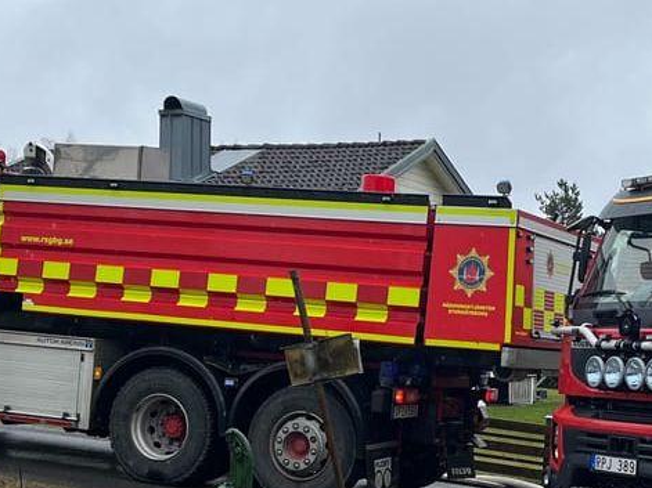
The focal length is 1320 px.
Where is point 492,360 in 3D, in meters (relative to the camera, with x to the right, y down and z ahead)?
(1.33, 0.93, 10.47)

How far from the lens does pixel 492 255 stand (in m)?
10.4

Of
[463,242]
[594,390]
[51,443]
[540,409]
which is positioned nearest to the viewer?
[594,390]

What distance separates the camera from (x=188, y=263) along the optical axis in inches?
462

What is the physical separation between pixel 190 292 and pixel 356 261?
1.64m

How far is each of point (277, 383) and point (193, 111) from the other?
4802mm

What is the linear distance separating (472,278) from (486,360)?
68 centimetres

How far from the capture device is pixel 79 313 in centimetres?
1229

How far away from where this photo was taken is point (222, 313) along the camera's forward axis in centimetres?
1151

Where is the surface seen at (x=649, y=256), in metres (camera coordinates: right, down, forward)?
(2.12, 0.07, 8.47)

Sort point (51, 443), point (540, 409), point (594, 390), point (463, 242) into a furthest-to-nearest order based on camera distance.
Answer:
point (540, 409) > point (51, 443) > point (463, 242) > point (594, 390)

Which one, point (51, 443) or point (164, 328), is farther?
point (51, 443)

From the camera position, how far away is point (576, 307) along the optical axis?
8.83m

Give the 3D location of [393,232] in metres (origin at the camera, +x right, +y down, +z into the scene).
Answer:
(0.56, -0.09, 10.78)

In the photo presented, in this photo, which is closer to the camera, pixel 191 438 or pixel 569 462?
pixel 569 462

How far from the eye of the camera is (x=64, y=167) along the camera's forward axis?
1369 cm

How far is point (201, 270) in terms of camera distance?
11.7m

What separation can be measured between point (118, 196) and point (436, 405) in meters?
3.41

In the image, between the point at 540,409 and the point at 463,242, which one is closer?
the point at 463,242

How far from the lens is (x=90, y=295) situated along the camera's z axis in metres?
12.3

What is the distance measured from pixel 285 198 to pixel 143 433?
2.60 m

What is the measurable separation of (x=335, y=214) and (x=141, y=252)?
6.46 ft

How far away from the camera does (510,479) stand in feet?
43.6
